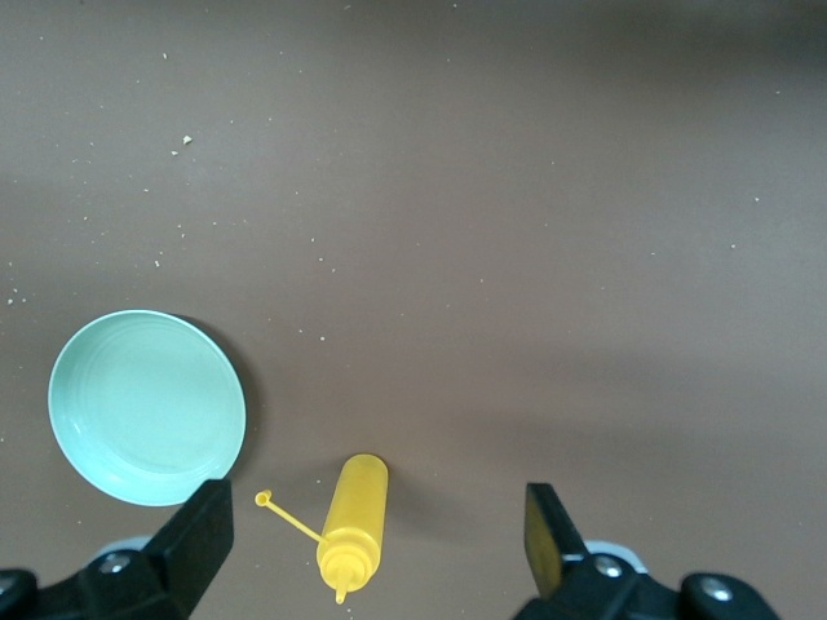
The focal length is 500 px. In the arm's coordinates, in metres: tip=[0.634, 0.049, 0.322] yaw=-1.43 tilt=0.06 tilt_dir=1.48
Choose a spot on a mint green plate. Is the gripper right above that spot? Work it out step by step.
Mint green plate: pixel (145, 393)
Where the gripper would land: (423, 339)
Error right in the image ≈ -0.283 m
Error up in the image ≈ -0.052 m
Image right, in the arm's axes = (cos(yaw), sin(yaw)) = (cos(-1.43), sin(-1.43)) = (0.140, -0.990)
Image up, in the arm's axes = (-sin(yaw), cos(yaw)) = (0.990, 0.140)
Move = error right × image right + error up × image up = -0.283 × (0.140, -0.990) + (-0.052) × (0.990, 0.140) = (-0.091, 0.273) m
Goal = tip + move = (0.634, 0.049) + (-0.091, 0.273) = (0.543, 0.322) m
Distance to move = √((-0.091)² + 0.273²) = 0.288 m
Lined up (within 0.02 m)? 0.288 ≥ 0.02, so no
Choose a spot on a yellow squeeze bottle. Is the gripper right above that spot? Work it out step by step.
Yellow squeeze bottle: pixel (349, 554)
Where the gripper would land: (423, 339)
Error right in the image ≈ -0.049 m
Error up in the image ≈ -0.133 m
Image right, in the arm's axes = (cos(yaw), sin(yaw)) = (cos(-1.43), sin(-1.43)) = (0.140, -0.990)
Image up, in the arm's axes = (-sin(yaw), cos(yaw)) = (0.990, 0.140)
Move = error right × image right + error up × image up = -0.049 × (0.140, -0.990) + (-0.133) × (0.990, 0.140) = (-0.139, 0.030) m
Goal = tip + move = (0.634, 0.049) + (-0.139, 0.030) = (0.495, 0.079) m
Distance to move = √((-0.139)² + 0.030²) = 0.142 m
Lined up (within 0.02 m)? 0.142 ≥ 0.02, so no
